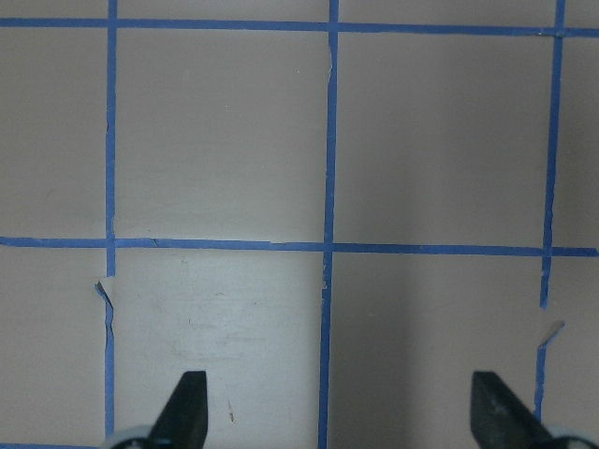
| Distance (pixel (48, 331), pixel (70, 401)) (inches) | 3.3 |
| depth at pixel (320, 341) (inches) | 19.0 |
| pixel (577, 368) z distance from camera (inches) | 19.0 |
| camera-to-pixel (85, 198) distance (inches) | 18.7 |
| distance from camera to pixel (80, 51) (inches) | 18.4 |
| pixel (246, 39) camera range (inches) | 18.3 |
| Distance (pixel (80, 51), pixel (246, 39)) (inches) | 7.1 |
